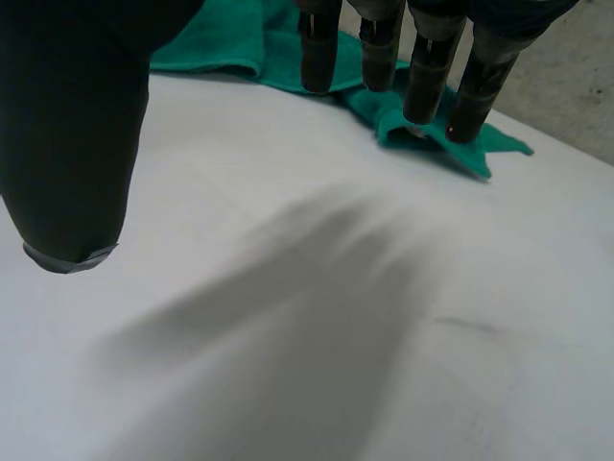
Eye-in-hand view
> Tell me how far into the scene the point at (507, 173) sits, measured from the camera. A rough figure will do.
15 in
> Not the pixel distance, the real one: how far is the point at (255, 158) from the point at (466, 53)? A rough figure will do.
20 in
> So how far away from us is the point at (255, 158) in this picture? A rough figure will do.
11 in
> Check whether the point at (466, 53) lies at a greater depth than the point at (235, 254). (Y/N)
Y
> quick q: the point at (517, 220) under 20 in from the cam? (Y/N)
Y
